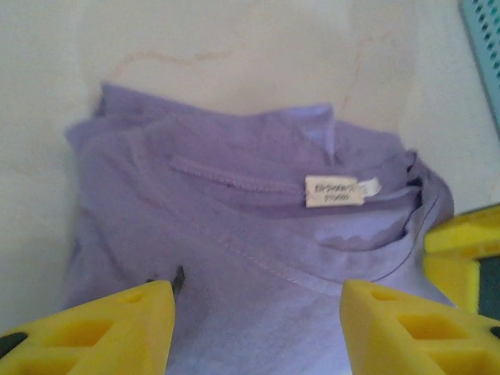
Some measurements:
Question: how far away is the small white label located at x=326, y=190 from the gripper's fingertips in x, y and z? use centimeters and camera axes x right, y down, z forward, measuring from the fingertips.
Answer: (4.2, -2.6, 9.5)

